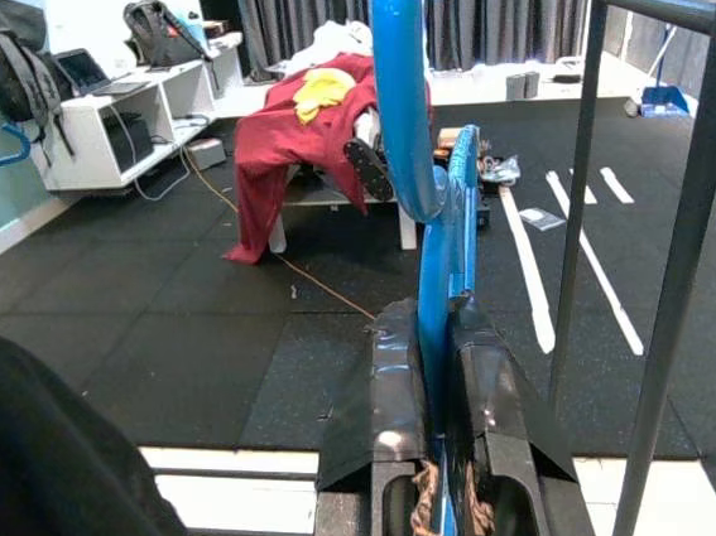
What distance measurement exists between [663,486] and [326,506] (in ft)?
3.583

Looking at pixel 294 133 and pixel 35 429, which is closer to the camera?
pixel 35 429

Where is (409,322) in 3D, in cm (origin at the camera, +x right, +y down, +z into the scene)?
(0.9, 0.9, 8.6)

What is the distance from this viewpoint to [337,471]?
2.62 inches

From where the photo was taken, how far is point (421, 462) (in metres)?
0.064

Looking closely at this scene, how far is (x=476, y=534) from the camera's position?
0.067 metres

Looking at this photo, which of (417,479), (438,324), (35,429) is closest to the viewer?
(417,479)

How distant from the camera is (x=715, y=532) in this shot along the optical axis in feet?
2.800

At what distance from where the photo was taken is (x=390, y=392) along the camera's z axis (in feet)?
0.231

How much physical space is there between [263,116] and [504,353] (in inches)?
58.51

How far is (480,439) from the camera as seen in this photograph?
66mm

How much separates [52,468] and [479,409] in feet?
0.788

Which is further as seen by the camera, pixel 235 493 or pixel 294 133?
pixel 294 133

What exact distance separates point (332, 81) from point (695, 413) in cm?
124.7

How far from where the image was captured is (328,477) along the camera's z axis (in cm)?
6.7

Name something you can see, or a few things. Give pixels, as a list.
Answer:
- hanger (399, 96)

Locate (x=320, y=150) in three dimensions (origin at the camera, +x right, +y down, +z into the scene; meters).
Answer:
(-0.102, -0.320, 1.392)

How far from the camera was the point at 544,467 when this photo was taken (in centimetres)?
6.7
